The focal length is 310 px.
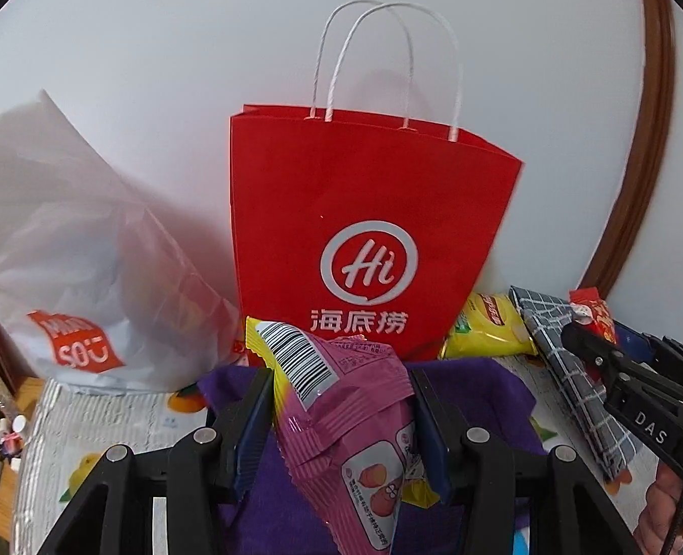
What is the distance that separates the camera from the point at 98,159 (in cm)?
17.4

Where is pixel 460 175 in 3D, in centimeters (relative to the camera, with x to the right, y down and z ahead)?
(9.1, -7.9, 21.6)

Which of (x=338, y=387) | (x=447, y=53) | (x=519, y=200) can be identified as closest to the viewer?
(x=338, y=387)

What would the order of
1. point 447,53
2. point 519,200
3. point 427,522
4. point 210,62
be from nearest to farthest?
point 427,522 < point 210,62 < point 447,53 < point 519,200

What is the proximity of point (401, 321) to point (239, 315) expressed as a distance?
200 mm

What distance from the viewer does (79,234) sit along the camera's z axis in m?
0.153

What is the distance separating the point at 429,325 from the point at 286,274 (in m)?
0.158

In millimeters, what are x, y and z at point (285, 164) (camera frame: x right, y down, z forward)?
(-38, -77, 198)

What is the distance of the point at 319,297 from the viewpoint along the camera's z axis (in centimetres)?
27.4

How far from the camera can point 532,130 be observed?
13.50 inches

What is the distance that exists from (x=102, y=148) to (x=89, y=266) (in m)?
0.192

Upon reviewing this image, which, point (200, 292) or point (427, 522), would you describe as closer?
point (427, 522)

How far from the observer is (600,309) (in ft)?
0.492

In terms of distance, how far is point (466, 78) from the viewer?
294 millimetres

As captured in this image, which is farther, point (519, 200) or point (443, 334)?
point (519, 200)

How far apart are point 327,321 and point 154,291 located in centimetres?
16.1

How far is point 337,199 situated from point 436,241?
0.305 ft

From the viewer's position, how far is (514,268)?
477 mm

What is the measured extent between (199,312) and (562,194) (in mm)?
556

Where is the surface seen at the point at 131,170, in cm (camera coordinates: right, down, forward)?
(-23.7, -12.6, 27.8)

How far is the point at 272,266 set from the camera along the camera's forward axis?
248mm

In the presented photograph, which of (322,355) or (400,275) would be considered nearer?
(322,355)

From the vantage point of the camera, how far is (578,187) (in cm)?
40.8
